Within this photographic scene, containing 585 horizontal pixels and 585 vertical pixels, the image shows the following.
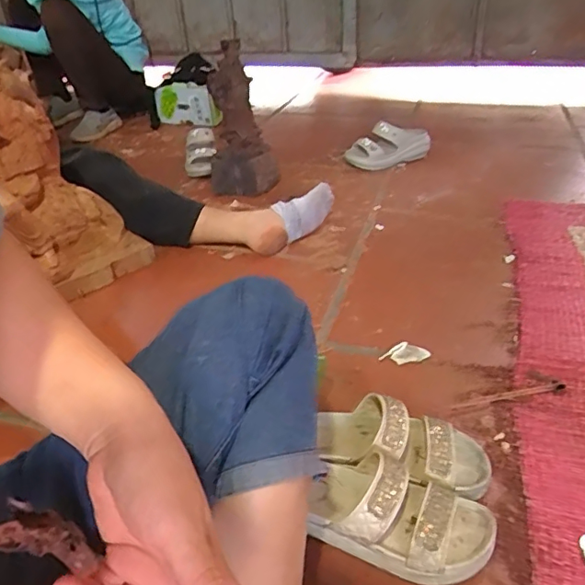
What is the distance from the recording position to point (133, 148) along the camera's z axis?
5.186 feet

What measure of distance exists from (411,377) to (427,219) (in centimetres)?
52.2

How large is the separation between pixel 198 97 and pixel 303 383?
1.573m

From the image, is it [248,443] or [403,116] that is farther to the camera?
[403,116]

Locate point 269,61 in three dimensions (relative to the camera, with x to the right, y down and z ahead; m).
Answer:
(-0.094, -0.965, 2.141)

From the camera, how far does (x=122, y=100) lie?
182.6cm

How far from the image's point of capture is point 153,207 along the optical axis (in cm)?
109.2

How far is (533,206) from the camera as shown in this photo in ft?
3.584

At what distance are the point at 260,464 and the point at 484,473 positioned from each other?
29.9 cm

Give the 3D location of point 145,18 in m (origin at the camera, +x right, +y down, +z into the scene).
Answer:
(-0.661, -1.233, 2.312)

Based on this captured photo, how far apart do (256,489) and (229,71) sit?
107.2 centimetres

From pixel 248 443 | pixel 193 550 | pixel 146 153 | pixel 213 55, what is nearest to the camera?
pixel 193 550

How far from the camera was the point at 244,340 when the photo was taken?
1.395 ft

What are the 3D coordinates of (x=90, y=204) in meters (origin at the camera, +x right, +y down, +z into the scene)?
(-0.392, -0.171, 0.998)

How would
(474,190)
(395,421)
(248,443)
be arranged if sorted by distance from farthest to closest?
(474,190), (395,421), (248,443)

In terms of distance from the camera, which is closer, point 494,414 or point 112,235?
point 494,414

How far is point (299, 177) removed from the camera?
4.483ft

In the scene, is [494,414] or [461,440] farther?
[494,414]

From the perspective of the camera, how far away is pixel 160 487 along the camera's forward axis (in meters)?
0.243

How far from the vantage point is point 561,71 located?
1.438 metres

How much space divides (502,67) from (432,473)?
147.6cm

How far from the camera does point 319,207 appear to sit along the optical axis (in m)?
1.118

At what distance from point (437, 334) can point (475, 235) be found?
1.118 feet
